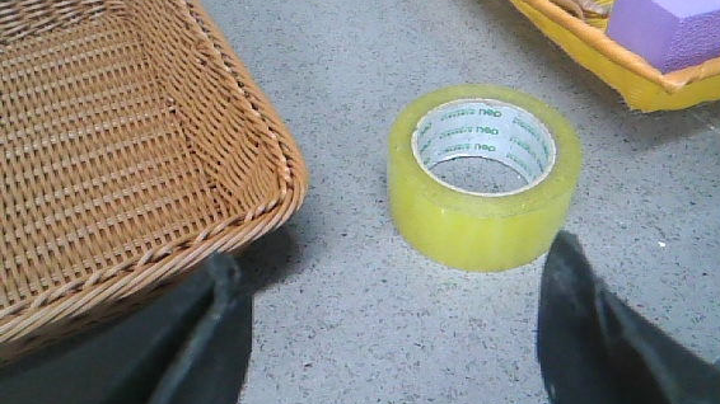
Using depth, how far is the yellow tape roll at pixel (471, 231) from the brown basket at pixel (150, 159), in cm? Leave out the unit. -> 20.4
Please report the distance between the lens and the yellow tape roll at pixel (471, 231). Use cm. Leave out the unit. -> 32.7
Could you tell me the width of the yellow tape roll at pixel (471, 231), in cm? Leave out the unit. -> 10.3
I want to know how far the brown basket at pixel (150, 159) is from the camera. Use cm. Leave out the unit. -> 38.6
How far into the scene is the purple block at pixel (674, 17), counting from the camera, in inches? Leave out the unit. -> 15.8
